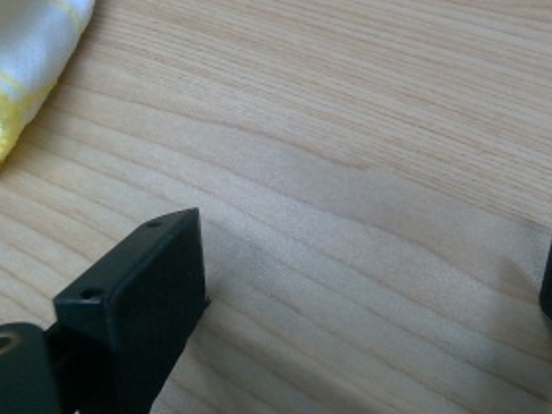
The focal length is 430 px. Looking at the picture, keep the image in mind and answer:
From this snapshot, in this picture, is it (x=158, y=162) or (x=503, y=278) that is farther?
(x=158, y=162)

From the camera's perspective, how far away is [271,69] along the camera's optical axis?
0.14m

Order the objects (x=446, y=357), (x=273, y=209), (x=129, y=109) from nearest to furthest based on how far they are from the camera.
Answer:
(x=446, y=357) < (x=273, y=209) < (x=129, y=109)

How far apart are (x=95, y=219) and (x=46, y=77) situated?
49 millimetres

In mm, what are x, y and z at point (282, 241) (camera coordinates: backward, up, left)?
(-109, -9, -2)

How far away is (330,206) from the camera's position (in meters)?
0.11

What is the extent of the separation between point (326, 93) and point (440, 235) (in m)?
0.06

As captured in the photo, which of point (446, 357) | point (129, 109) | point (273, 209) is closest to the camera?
point (446, 357)

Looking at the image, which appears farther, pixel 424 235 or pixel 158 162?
pixel 158 162

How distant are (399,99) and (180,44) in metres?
0.07

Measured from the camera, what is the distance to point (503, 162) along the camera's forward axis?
0.11 m

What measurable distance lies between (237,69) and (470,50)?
2.99 inches

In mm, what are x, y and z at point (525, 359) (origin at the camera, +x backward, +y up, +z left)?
(-88, -34, -55)

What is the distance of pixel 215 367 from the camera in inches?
3.79

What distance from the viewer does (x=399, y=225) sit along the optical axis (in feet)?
0.35

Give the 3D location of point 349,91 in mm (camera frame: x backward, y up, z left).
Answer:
(-131, 35, -23)

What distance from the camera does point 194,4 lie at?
15.7cm

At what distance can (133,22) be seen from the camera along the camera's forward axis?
15.6 centimetres

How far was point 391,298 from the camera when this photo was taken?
0.324ft

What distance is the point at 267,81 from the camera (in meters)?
0.14

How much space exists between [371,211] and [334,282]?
0.02m

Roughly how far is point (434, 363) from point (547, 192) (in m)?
0.06
